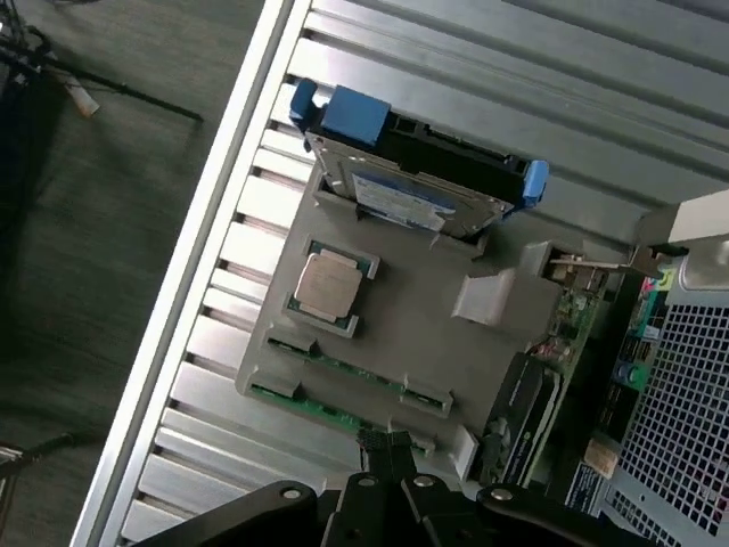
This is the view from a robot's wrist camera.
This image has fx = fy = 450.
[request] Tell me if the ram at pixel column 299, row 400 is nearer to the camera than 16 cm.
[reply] no
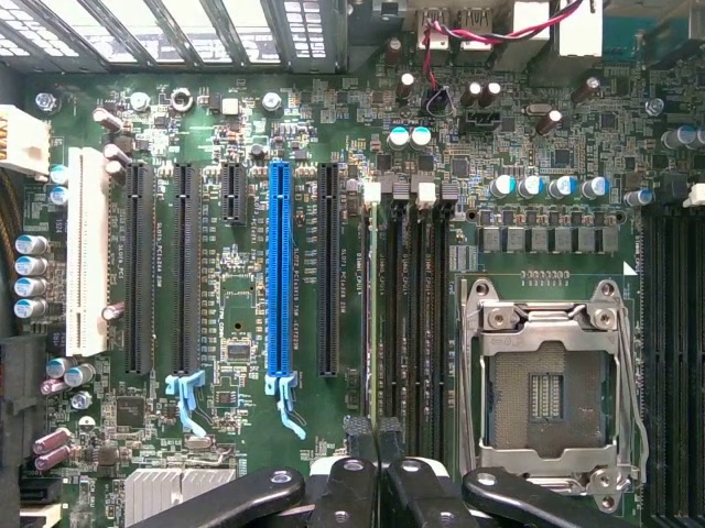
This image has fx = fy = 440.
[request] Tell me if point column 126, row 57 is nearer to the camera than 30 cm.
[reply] yes
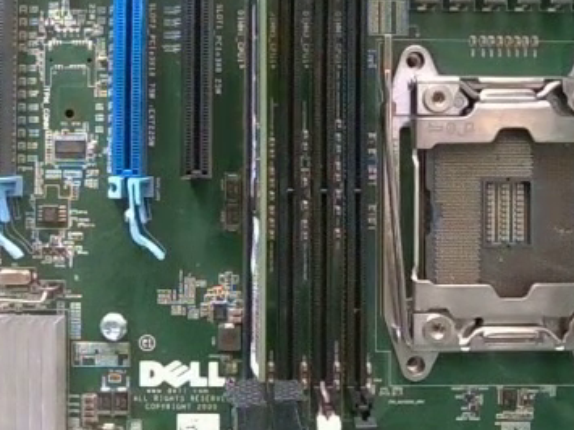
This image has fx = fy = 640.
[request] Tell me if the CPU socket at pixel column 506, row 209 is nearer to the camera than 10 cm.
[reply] no
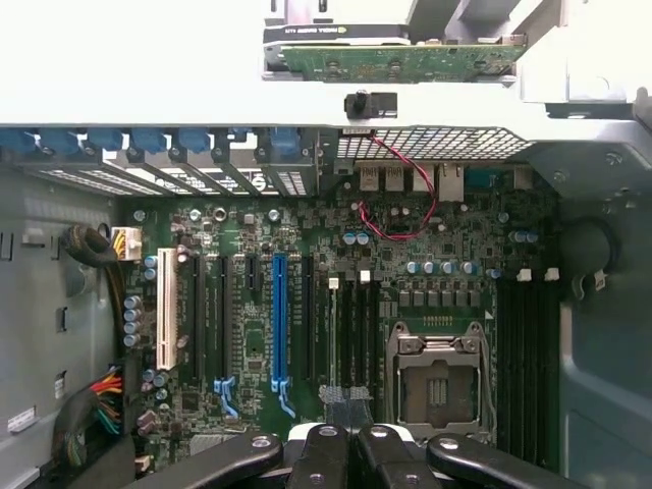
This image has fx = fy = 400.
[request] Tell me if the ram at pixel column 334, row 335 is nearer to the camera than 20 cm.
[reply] no
